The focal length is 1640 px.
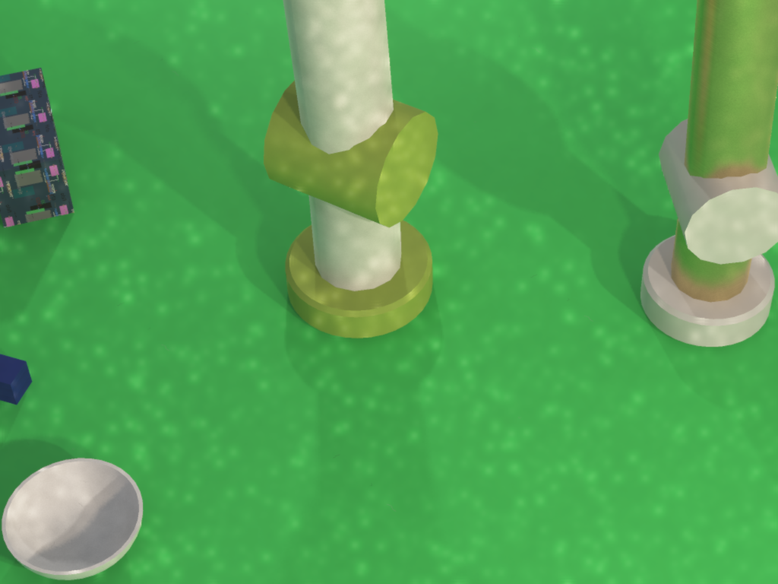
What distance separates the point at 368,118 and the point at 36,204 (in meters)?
0.40

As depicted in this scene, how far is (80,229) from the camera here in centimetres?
152.7

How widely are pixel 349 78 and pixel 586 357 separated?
1.107ft

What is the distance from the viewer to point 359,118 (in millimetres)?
1270

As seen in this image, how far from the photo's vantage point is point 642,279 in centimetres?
142.8

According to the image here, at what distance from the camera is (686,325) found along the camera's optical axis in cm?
139.0

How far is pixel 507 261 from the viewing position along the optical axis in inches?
58.33

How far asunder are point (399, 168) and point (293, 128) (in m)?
0.09

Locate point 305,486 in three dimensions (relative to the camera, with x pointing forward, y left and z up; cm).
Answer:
(132.1, 6.7, -15.6)

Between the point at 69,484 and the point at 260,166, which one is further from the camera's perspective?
the point at 260,166

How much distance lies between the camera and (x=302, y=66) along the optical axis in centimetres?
124.0

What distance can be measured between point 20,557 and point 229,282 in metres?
0.34

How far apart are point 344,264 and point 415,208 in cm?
16.0

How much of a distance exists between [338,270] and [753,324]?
0.35 m

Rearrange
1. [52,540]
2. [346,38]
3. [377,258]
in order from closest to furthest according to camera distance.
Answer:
[346,38]
[52,540]
[377,258]

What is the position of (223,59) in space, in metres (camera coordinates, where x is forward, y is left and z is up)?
(1.687, 0.170, 0.238)

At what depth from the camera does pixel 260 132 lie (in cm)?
161.0

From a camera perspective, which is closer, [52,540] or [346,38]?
[346,38]

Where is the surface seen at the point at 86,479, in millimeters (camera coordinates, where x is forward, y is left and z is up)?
(1310, 241, -149)

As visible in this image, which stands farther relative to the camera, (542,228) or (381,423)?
(542,228)

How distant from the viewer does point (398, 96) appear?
5.378ft

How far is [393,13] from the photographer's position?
173.0cm

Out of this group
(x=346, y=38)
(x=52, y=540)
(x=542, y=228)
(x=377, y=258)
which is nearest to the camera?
(x=346, y=38)
